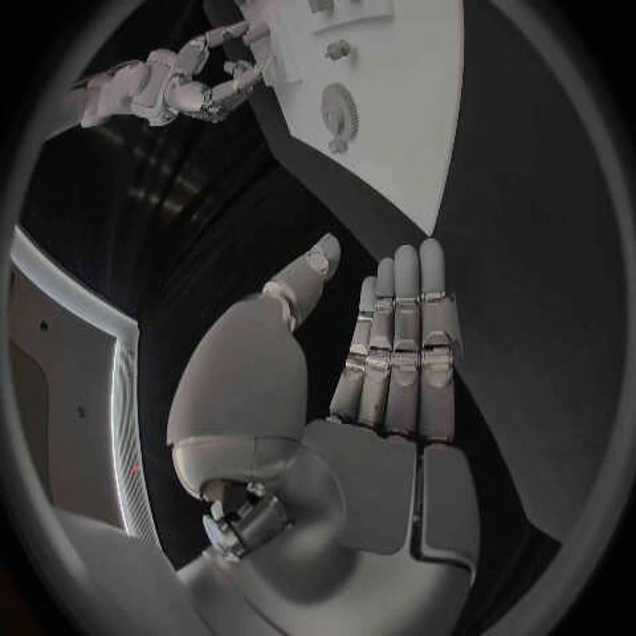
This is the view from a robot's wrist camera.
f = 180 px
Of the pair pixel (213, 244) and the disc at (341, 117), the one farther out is pixel (213, 244).
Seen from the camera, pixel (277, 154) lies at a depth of 48.2 centimetres.
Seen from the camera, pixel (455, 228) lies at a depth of 13.3 centimetres.
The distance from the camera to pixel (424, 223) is 15.9 centimetres.
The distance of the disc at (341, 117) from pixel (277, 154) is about 44.8 centimetres.
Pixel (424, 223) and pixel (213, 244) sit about 141.5 centimetres from each other.
